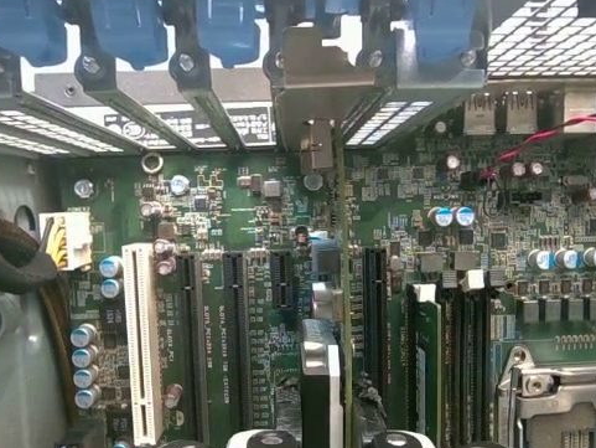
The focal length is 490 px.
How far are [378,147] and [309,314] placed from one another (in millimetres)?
80

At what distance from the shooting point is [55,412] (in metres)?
0.207

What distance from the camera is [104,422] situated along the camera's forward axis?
21.2 cm

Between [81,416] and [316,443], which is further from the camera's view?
[81,416]

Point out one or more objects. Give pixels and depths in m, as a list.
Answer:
- gpu (320, 394): 0.140 m
- green motherboard (254, 235): 0.216 m

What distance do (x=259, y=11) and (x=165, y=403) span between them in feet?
0.563

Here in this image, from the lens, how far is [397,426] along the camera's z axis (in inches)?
8.60

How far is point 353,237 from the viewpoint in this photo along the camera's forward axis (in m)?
0.218

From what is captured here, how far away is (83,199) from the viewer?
213 millimetres

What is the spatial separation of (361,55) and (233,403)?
6.54 inches

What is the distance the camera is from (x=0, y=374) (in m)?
0.175

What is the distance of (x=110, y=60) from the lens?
0.105 m

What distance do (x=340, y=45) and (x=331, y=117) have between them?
0.036 meters

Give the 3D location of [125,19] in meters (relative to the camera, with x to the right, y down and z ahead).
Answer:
(-0.032, -0.038, 0.093)

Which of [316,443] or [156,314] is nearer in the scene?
[316,443]

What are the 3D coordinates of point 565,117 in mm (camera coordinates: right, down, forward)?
(105, -42, 192)

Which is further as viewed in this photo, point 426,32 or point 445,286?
point 445,286

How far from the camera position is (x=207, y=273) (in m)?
0.216
